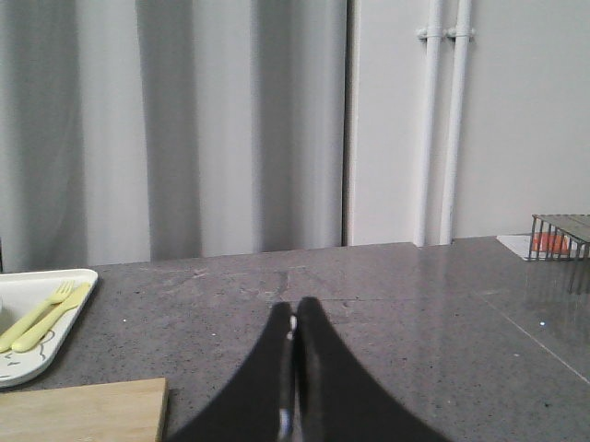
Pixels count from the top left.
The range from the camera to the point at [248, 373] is 8.0 centimetres.
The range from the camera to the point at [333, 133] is 74.8 centimetres.
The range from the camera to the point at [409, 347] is 49.1 centimetres.
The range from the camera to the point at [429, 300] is 59.5 centimetres.
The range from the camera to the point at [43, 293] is 62.0 centimetres.
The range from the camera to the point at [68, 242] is 77.2 centimetres.
